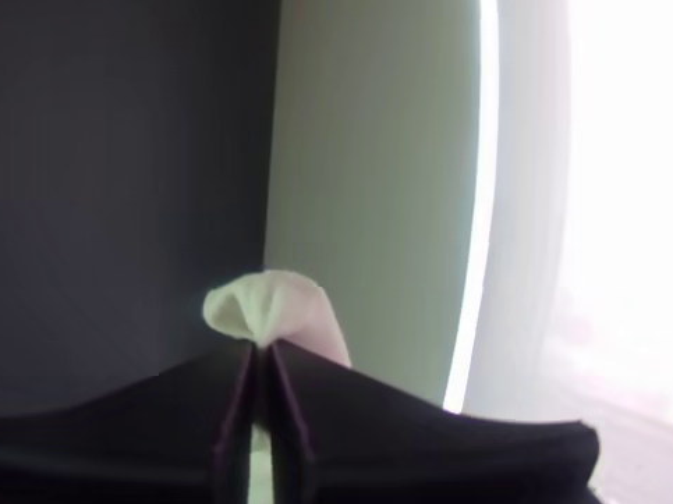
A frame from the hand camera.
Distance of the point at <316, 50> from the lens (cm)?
~98.8 cm
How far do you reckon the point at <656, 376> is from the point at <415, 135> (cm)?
~54.4 cm
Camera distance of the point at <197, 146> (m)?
~1.009 m
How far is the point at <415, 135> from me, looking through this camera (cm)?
~80.2 cm
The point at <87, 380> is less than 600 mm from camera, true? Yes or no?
No
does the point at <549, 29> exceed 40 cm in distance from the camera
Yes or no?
Yes
